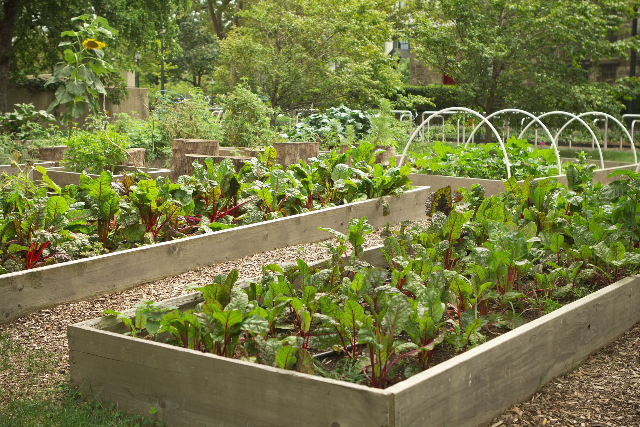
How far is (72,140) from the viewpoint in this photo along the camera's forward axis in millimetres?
6359

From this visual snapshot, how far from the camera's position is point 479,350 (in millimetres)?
2029

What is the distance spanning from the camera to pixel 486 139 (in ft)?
46.7

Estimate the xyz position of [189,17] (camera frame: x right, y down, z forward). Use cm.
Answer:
(-880, -1322, 3950)

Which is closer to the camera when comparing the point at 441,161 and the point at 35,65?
the point at 441,161

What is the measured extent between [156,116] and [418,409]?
826 cm

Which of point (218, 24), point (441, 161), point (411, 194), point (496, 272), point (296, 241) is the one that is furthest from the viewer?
point (218, 24)

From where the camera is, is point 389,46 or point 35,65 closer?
point 35,65

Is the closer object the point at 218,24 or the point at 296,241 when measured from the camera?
the point at 296,241

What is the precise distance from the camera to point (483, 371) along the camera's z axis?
6.66 ft

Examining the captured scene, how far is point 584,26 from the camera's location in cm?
1287

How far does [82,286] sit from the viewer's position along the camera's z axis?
342 cm

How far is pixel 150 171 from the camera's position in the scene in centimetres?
662

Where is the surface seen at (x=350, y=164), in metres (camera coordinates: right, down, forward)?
(0.42, -0.68, 8.05)

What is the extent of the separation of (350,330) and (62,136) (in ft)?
29.5

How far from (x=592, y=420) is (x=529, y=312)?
0.82 metres

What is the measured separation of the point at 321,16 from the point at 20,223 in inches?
477

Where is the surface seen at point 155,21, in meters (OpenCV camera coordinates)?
(-4.57, -5.31, 16.20)

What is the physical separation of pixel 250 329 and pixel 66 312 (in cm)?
165

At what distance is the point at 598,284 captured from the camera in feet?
10.8

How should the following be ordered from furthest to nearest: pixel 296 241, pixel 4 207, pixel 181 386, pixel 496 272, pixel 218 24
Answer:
pixel 218 24 → pixel 296 241 → pixel 4 207 → pixel 496 272 → pixel 181 386

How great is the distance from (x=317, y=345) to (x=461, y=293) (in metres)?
0.73

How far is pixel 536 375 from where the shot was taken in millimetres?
2326
